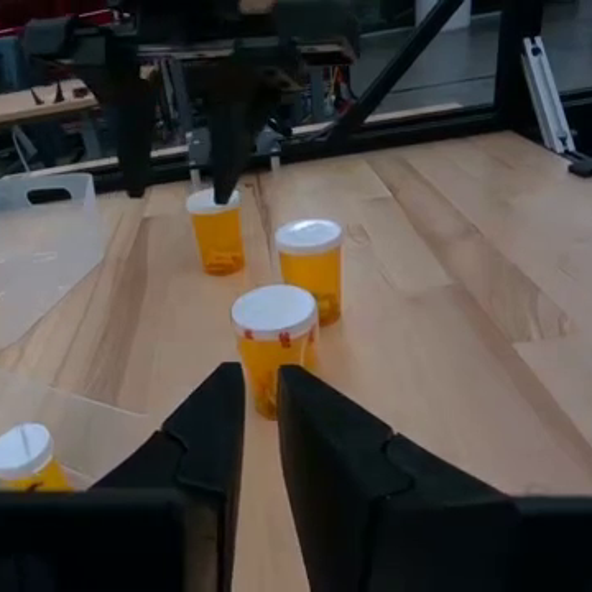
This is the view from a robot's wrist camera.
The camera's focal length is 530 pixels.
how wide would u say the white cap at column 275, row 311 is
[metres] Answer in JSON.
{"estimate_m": 0.045}
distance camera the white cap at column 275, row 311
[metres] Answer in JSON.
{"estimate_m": 0.285}
